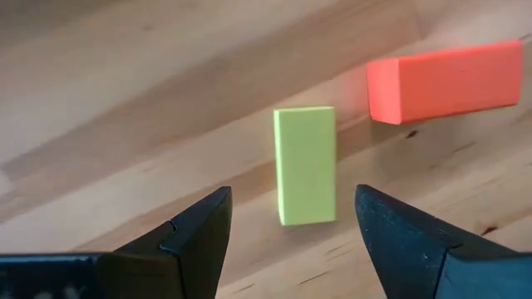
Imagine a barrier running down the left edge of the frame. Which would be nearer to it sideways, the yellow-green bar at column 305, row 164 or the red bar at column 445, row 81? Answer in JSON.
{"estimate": "the yellow-green bar"}
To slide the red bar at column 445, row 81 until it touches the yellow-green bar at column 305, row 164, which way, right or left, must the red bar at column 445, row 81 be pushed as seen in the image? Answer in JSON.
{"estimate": "left"}
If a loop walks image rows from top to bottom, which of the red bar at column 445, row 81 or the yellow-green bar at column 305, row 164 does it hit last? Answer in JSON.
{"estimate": "the yellow-green bar"}
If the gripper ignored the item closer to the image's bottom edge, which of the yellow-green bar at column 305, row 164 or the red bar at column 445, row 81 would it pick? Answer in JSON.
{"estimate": "the red bar"}
